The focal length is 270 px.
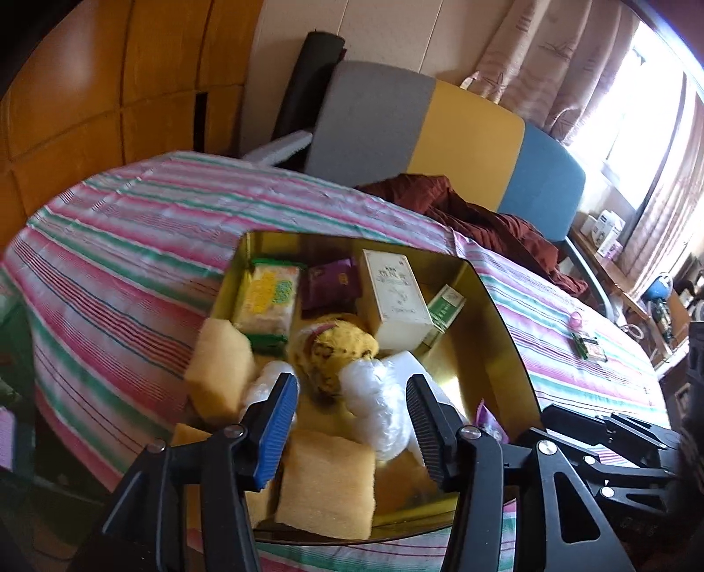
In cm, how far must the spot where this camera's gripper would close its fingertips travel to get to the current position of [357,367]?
4.1

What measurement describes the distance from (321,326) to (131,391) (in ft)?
0.601

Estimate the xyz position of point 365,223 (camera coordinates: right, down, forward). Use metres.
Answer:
(0.023, -0.139, 0.425)

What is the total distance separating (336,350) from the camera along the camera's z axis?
19.2cm

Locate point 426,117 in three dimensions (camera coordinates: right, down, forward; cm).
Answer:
(26.8, -67.8, 76.2)

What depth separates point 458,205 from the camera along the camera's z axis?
1.977 ft

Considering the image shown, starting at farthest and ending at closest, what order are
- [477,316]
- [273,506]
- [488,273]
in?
1. [488,273]
2. [477,316]
3. [273,506]

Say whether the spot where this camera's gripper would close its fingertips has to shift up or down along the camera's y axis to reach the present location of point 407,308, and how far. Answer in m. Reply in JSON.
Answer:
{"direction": "up", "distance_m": 0.035}

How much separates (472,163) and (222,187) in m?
0.839

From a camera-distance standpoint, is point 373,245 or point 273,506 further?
point 373,245

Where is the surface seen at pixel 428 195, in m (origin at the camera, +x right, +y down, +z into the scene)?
(0.181, -0.264, 0.577)

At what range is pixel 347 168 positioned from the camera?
0.919 metres

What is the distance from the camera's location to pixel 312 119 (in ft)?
2.872

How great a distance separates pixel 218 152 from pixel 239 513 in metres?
1.352

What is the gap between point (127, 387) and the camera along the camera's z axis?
171 millimetres

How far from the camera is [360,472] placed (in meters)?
0.144

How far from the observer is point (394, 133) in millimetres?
817

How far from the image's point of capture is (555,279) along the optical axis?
57.3 cm

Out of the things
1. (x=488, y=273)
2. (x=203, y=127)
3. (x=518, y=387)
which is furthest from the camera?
(x=203, y=127)

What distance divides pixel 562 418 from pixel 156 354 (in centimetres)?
33.9

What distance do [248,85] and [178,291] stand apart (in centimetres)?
132.1

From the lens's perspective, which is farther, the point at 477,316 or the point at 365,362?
the point at 477,316

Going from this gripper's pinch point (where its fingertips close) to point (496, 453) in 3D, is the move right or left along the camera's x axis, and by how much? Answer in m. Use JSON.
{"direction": "right", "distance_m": 0.045}

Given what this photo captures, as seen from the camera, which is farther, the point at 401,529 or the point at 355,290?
the point at 355,290

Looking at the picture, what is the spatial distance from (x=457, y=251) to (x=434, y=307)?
0.202 meters

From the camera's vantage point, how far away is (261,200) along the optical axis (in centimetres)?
41.5

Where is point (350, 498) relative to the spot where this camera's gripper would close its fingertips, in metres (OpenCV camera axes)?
(0.000, 0.076, 0.001)
